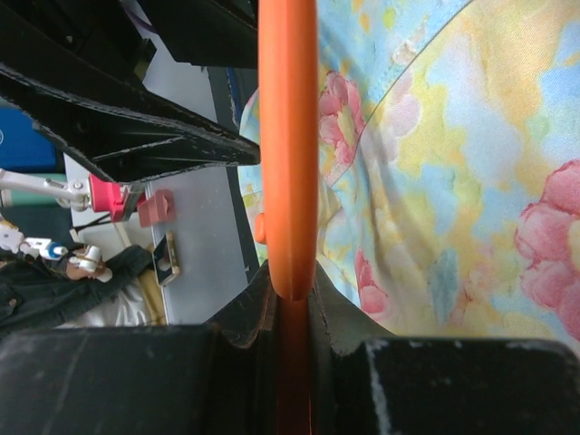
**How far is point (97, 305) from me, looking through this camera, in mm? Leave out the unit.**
1100

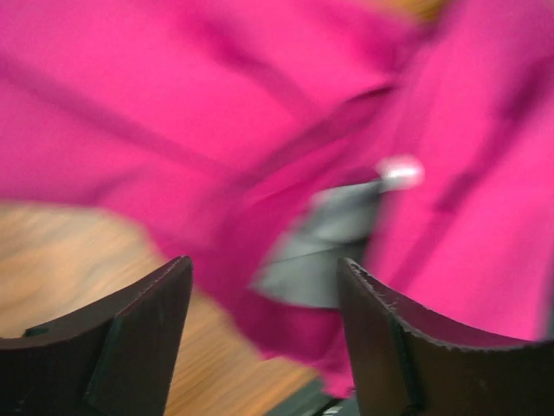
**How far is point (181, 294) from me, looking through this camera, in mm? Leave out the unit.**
131

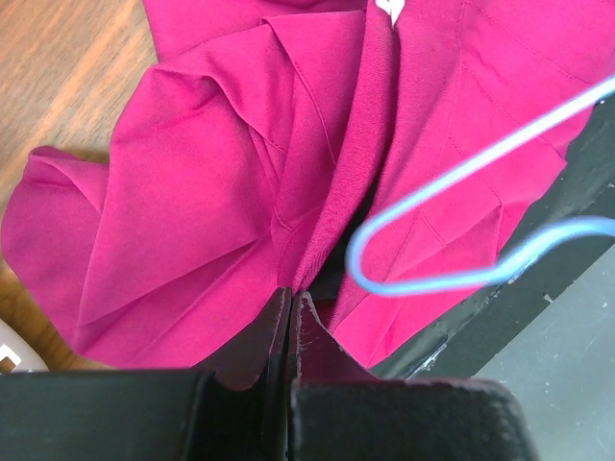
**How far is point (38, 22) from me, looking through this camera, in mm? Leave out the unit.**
206

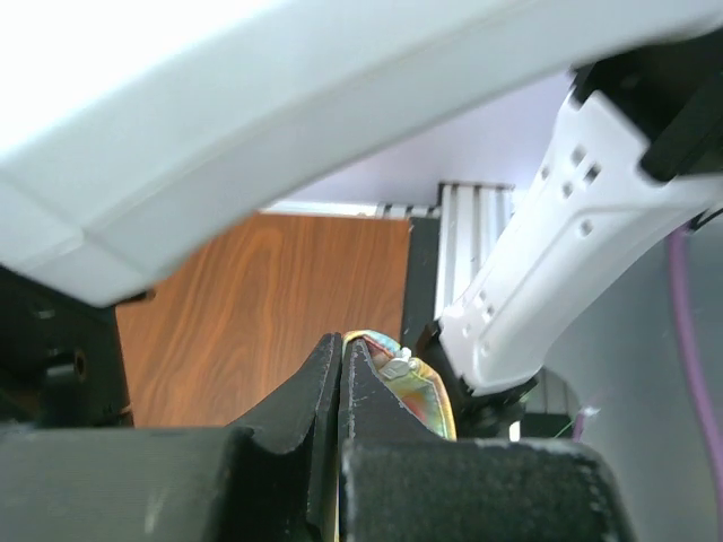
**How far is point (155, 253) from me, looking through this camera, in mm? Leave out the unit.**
104

